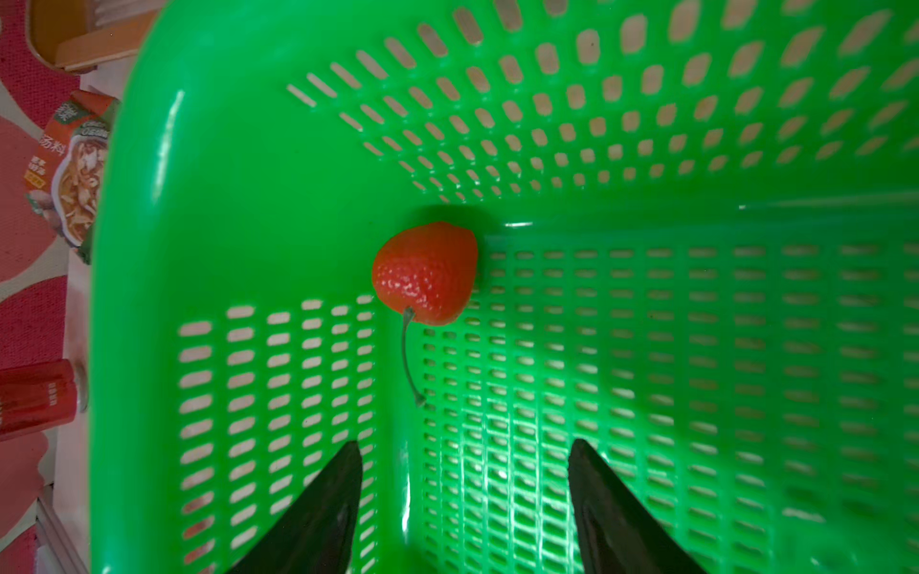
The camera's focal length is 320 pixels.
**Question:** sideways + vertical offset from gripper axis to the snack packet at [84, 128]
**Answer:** In the tool frame, pointing the fingers straight at the snack packet at [84, 128] calls for a shift of 32.5 cm to the left and 7.4 cm up.

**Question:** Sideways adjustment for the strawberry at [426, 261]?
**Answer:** 1.3 cm to the left to line up with the strawberry at [426, 261].

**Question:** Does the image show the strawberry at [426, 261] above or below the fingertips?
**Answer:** In the image, the strawberry at [426, 261] is above the fingertips.

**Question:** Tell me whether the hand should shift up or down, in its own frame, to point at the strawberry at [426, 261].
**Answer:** To aim directly at the strawberry at [426, 261], the end effector must shift, in its own frame, up.

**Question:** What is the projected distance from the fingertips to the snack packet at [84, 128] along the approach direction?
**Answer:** Something like 23.5 cm.

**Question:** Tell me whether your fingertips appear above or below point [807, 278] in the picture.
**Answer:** The fingertips appear below point [807, 278] in the picture.

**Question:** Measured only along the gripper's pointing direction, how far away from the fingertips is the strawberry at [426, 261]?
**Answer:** 4.3 cm or so.

